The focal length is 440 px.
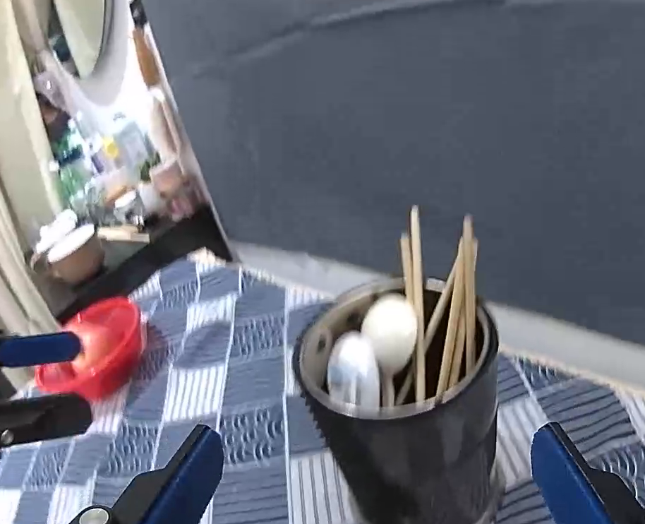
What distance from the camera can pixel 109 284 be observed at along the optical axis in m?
0.68

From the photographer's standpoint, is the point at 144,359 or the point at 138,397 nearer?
the point at 138,397

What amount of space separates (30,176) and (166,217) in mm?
650

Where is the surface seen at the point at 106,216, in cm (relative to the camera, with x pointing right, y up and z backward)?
(-50.3, 11.6, -92.2)

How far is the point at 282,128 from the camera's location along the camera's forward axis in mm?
525

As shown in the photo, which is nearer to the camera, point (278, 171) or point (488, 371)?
point (488, 371)

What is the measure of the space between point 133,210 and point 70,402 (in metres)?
0.77

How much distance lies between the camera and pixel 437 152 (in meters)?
0.39

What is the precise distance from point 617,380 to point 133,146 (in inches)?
35.50

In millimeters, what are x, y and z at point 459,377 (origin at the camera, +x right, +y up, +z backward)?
(76, -63, -226)

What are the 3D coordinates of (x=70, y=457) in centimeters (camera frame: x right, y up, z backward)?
(-31.0, -21.9, -42.0)

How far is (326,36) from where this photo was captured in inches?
15.70

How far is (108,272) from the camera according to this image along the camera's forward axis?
68.6 cm

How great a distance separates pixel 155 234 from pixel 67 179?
0.54 m

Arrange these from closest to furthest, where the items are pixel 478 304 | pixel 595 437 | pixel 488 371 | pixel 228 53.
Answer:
pixel 488 371, pixel 478 304, pixel 595 437, pixel 228 53

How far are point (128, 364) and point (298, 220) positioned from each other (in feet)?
0.99

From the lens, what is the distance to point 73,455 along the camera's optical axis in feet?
1.39

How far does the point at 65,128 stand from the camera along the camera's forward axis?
109.4 centimetres

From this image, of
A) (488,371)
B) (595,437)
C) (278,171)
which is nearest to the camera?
(488,371)

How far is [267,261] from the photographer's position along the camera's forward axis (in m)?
0.74

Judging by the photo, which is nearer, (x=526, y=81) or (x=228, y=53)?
(x=526, y=81)

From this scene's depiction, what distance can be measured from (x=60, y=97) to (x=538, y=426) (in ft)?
4.68

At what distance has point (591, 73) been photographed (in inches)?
9.70
